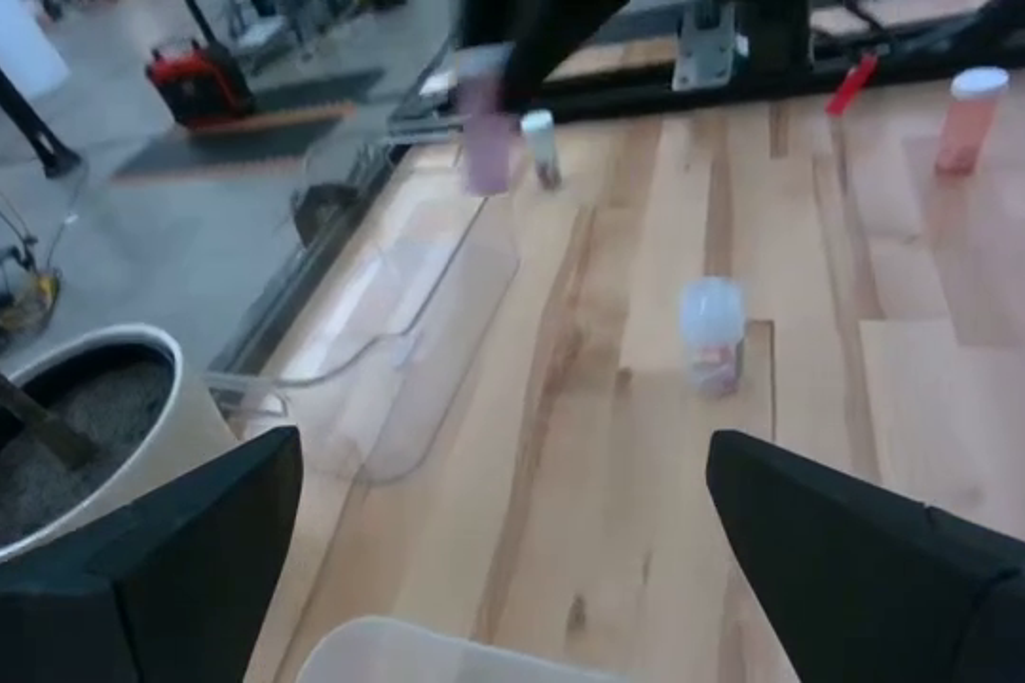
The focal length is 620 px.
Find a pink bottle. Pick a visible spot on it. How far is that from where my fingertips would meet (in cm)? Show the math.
Where the fingertips would meet: pixel (510, 454), depth ≈ 11.0 cm
Pink bottle: pixel (976, 88), depth ≈ 37.6 cm
Ahead = object depth - fingertip depth = 37.6 - 11.0 = 26.6 cm
Right of the fingertips ≈ 31.3 cm
Down from the fingertips ≈ -17.9 cm
Total distance = sqrt(ahead^2 + right^2 + down^2) = sqrt(26.6^2 + 31.3^2 + (-17.9)^2) = 44.8 cm
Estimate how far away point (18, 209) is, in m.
3.554
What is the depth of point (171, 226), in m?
2.833
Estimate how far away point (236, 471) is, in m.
0.086
